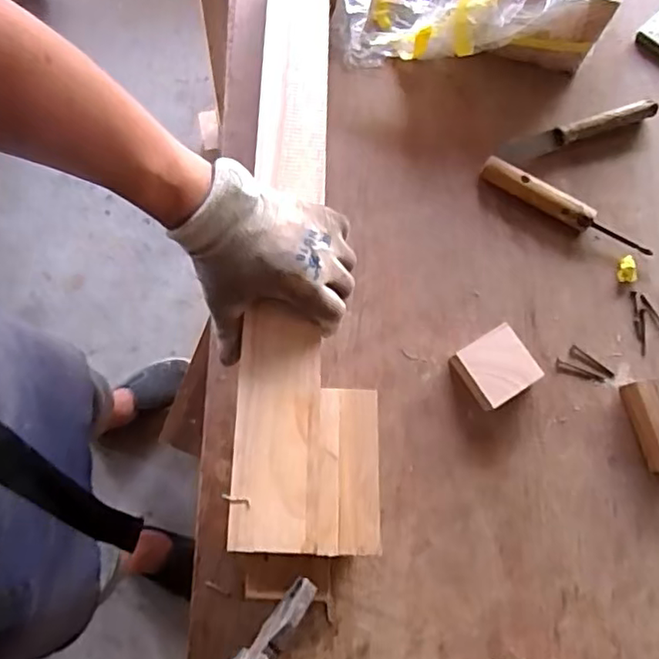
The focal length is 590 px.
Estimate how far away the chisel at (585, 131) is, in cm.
65.5
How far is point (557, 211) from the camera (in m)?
0.611
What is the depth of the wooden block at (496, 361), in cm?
56.1
